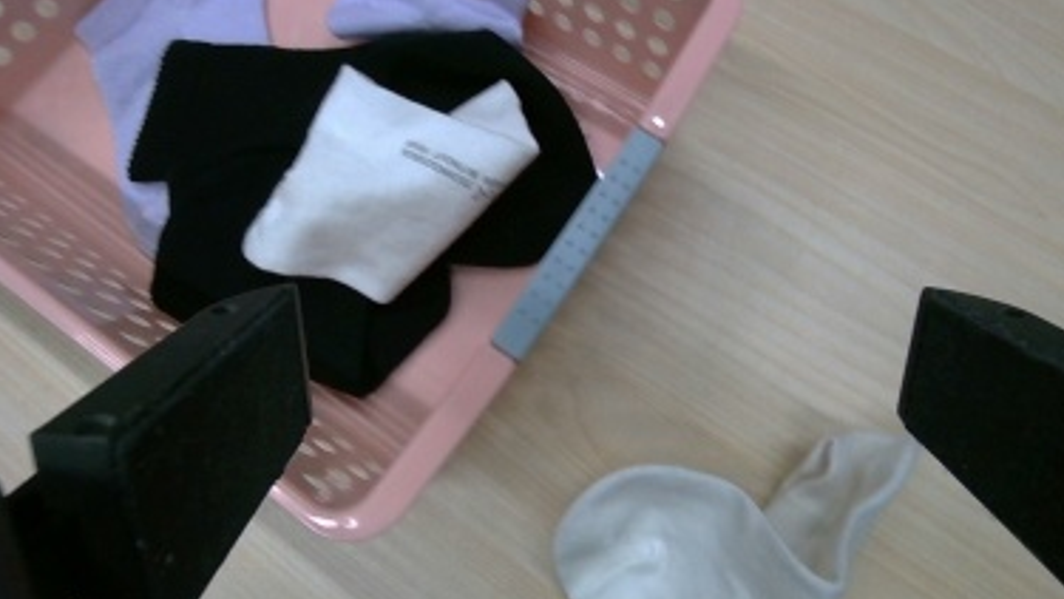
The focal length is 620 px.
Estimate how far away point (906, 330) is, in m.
0.248
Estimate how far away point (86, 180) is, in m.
0.281
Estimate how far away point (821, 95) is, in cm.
27.8
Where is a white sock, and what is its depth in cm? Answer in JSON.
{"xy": [668, 543], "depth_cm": 22.8}
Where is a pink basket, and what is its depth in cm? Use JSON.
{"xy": [636, 4], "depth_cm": 23.2}
